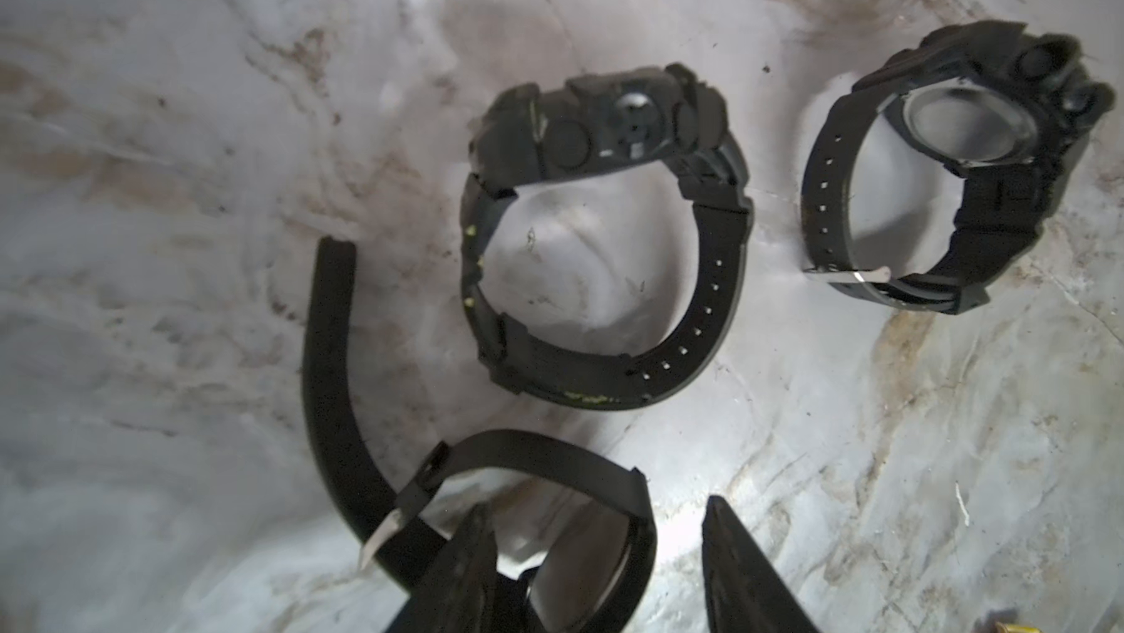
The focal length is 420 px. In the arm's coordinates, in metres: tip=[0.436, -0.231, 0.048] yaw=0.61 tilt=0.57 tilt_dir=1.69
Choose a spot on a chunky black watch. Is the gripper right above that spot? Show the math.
Chunky black watch: pixel (984, 69)
Where the gripper would land: (559, 468)
Error right in the picture ~ 0.111 m
Error up in the picture ~ 0.108 m
Picture right, in the arm's axes = (cos(yaw), sin(yaw)) = (cos(0.61), sin(0.61)) = (0.820, 0.573)
Picture up, in the arm's axes = (-sin(yaw), cos(yaw)) = (-0.573, 0.820)
Move = error right * picture right + error up * picture up = 0.111 * (0.820, 0.573) + 0.108 * (-0.573, 0.820) = (0.029, 0.152) m
New position = tip + move = (0.436, -0.231) + (0.029, 0.152) = (0.465, -0.079) m
Length of the move = sqrt(0.029**2 + 0.152**2) = 0.155 m
Lined up (within 0.02 m)? 0.155 >= 0.02, so no
